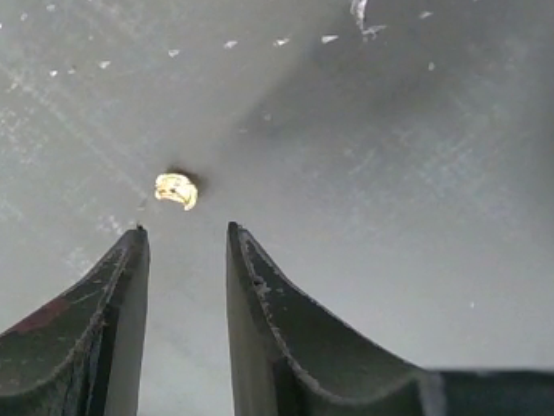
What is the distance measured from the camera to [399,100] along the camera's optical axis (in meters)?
0.160

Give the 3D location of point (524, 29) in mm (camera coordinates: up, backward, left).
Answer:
(40, -145, -55)

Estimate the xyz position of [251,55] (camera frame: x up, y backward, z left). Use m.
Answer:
(0.039, -0.159, 0.007)

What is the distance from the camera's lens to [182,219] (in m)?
0.197

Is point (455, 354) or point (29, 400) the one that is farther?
point (455, 354)

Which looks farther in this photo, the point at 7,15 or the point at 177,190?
the point at 177,190

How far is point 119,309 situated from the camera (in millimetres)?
94

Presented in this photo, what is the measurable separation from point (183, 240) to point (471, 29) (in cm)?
10.6

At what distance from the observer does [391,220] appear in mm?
183

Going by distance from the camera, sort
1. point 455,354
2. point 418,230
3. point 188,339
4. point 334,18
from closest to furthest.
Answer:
point 334,18 → point 418,230 → point 455,354 → point 188,339

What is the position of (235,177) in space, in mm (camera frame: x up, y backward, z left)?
(9, -184, 12)

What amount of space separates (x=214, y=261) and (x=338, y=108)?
2.73 inches

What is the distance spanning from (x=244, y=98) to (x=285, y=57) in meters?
0.017

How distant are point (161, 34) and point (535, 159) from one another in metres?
0.100

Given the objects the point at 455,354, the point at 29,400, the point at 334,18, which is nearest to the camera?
the point at 29,400

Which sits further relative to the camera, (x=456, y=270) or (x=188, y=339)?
(x=188, y=339)

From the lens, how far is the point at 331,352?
0.083 meters

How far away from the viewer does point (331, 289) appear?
0.203 metres

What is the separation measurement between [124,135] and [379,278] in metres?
0.088

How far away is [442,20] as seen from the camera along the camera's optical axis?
0.481 feet

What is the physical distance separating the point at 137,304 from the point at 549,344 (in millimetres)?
136

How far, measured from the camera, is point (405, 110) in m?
0.162

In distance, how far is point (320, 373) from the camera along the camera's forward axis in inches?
2.88
